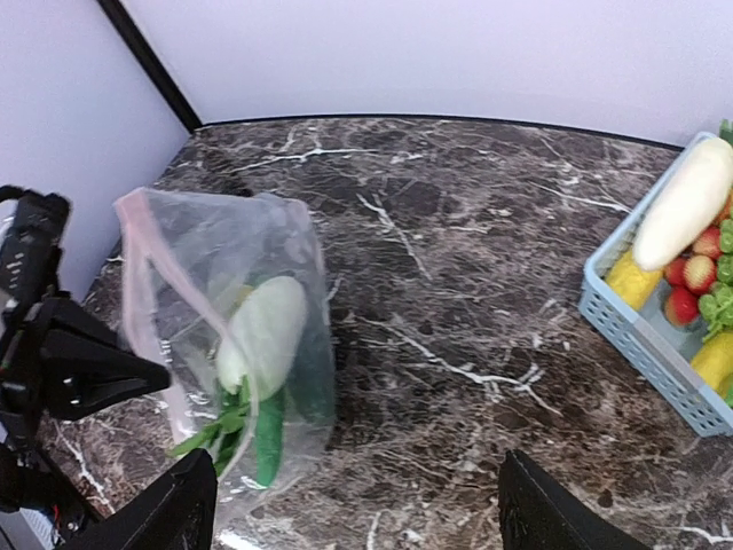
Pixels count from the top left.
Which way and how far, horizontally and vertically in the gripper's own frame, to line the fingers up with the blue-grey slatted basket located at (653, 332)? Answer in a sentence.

To center the blue-grey slatted basket located at (653, 332) on the tool axis, the gripper moves 233 millimeters right and 59 millimeters down.

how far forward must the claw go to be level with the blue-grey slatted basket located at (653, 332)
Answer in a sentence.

Along the gripper's pointing direction, the blue-grey slatted basket located at (653, 332) lies ahead of the fingertips by 141 millimeters.

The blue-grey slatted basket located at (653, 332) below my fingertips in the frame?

No.

